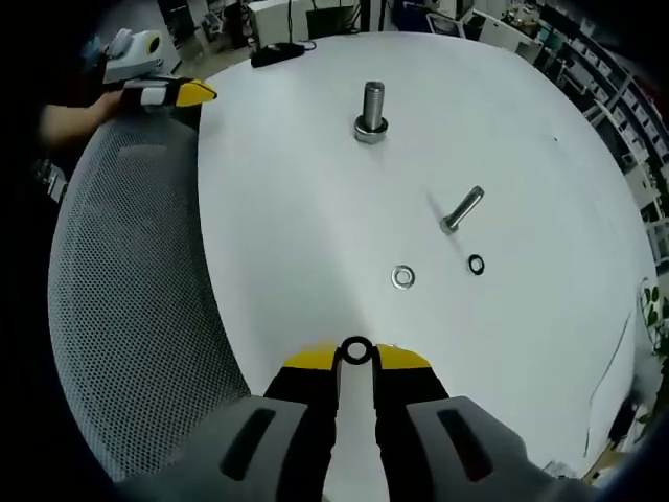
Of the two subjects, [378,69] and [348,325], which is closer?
[348,325]

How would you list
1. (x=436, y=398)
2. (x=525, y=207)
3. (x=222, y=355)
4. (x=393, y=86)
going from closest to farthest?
1. (x=436, y=398)
2. (x=222, y=355)
3. (x=525, y=207)
4. (x=393, y=86)

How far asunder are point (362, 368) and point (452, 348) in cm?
7.6

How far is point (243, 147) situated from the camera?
8.72 inches

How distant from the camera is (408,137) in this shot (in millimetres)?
218

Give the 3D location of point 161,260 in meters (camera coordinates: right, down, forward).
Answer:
(-0.180, 0.010, 0.158)

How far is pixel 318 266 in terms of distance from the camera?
17.8cm

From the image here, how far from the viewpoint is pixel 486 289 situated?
0.553 feet

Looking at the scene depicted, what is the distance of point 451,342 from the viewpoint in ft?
0.514

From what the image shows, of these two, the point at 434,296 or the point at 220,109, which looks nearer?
the point at 434,296

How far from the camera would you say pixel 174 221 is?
18.5 centimetres

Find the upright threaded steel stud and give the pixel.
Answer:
(372, 110)

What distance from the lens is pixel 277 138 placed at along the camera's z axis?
0.729 ft

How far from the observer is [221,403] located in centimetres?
13.9

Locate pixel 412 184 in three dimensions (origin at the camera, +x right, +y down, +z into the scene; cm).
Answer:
(6.3, -6.3, 19.9)

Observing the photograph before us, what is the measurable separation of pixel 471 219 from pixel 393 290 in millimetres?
106

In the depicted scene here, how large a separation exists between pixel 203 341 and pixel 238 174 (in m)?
0.174

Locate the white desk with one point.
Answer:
(314, 220)

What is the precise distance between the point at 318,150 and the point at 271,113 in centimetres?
10.6
